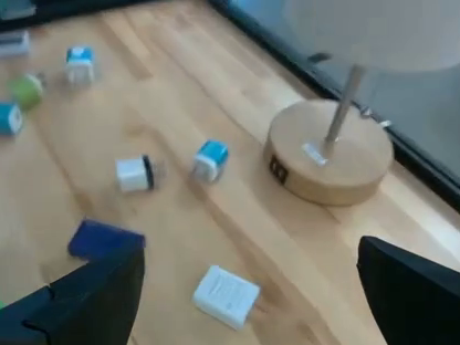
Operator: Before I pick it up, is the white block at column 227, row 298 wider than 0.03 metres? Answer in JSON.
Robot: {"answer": true}
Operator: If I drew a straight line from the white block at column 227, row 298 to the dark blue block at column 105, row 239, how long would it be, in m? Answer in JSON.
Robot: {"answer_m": 0.122}
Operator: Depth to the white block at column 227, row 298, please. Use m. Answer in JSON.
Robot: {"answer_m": 0.295}
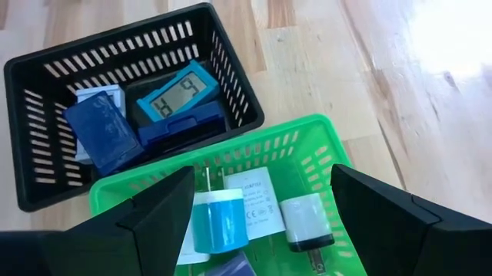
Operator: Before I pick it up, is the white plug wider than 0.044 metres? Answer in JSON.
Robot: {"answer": false}
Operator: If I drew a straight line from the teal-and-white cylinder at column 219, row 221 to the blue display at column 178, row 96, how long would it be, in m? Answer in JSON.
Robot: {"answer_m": 0.114}
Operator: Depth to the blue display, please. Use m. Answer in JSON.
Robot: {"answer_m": 0.212}
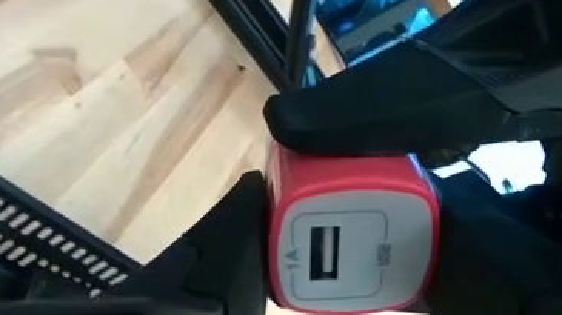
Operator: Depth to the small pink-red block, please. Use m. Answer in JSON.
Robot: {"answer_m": 0.086}
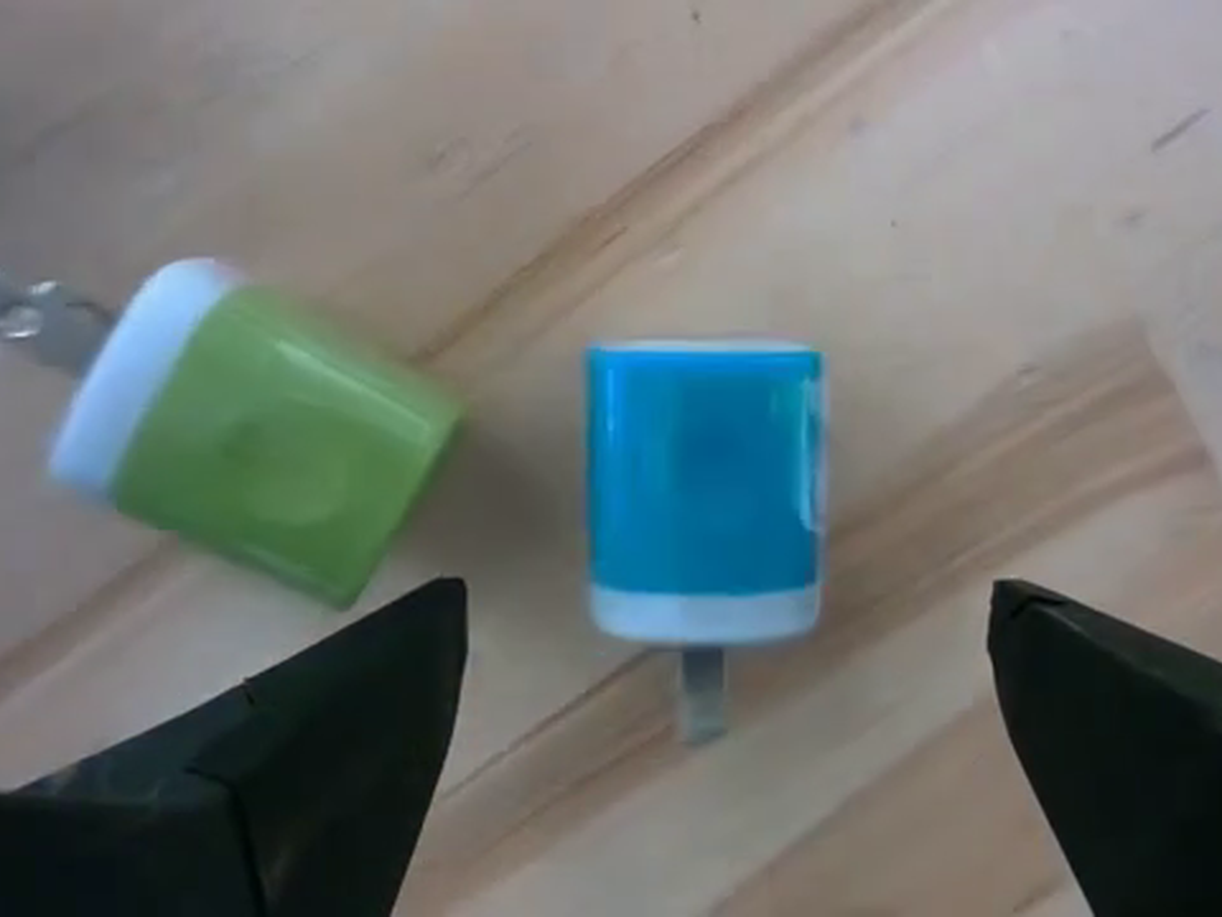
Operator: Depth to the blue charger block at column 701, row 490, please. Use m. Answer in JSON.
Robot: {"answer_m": 0.093}
